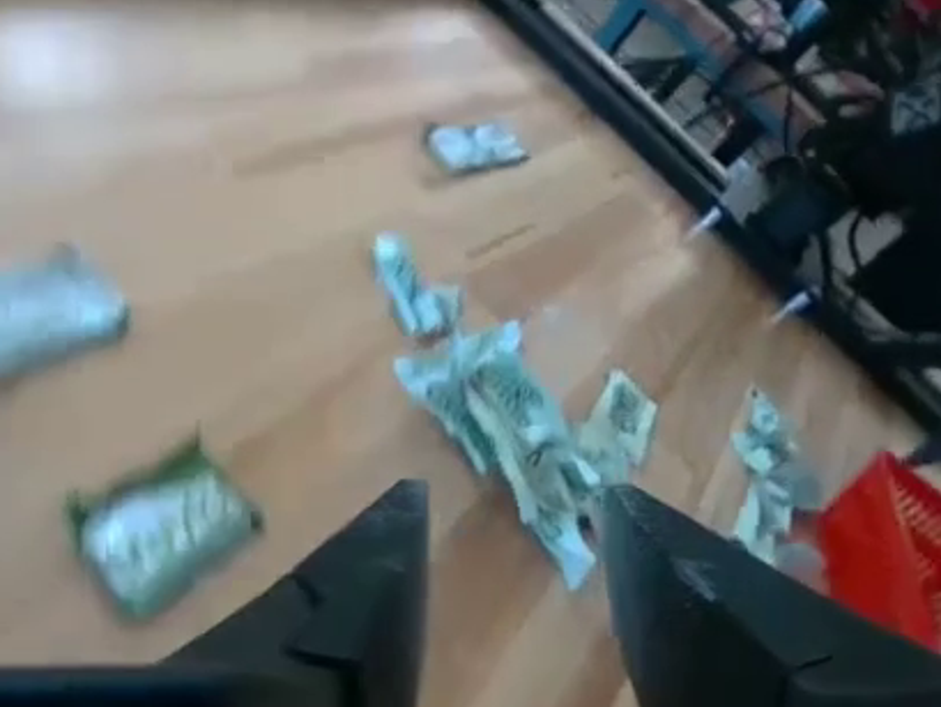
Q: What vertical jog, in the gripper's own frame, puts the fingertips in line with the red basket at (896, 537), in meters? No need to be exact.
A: The gripper should go 0.14 meters down.
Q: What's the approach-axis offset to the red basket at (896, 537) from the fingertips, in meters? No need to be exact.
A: Close to 0.24 meters.
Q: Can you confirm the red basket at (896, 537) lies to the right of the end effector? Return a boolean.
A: True
